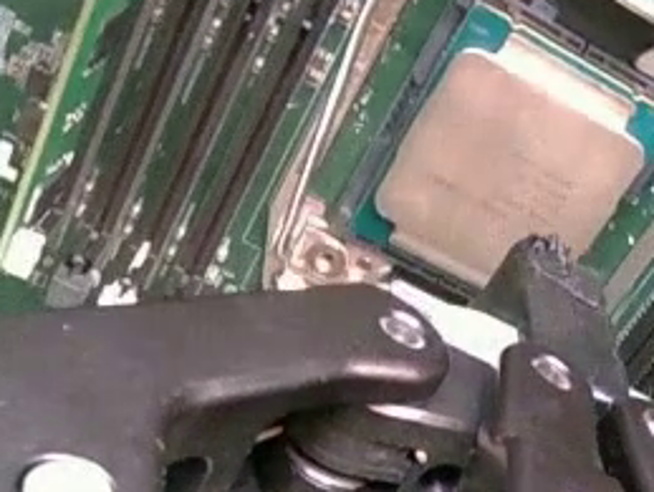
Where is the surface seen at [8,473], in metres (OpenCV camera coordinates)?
(-0.022, 0.016, 0.070)

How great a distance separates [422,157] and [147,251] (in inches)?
2.44

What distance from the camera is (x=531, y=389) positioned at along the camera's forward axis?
0.11 m

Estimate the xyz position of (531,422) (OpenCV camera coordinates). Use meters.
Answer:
(0.021, 0.018, 0.102)

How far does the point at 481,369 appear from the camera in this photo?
121 mm

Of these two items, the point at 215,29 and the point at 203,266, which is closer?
the point at 215,29

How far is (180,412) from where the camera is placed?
0.283ft

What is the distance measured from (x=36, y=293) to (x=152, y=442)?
161 mm

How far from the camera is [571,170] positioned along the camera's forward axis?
7.65 inches

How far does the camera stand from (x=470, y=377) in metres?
0.12

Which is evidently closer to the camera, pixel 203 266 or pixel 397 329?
pixel 397 329

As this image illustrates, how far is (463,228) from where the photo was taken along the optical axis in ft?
0.67

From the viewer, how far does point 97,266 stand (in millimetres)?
212

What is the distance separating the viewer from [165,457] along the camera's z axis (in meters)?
0.09

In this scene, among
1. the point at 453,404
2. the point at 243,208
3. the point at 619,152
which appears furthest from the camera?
the point at 243,208

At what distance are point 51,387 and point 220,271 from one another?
0.14 meters

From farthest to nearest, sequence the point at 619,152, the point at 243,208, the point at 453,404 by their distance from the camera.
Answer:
1. the point at 243,208
2. the point at 619,152
3. the point at 453,404

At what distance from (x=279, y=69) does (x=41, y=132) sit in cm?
4.6

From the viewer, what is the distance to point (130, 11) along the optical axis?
195mm

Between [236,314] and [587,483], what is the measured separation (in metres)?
0.04

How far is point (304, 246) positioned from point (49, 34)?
2.47 inches

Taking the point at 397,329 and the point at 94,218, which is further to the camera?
the point at 94,218

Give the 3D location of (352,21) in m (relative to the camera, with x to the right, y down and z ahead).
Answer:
(0.005, -0.042, 0.195)
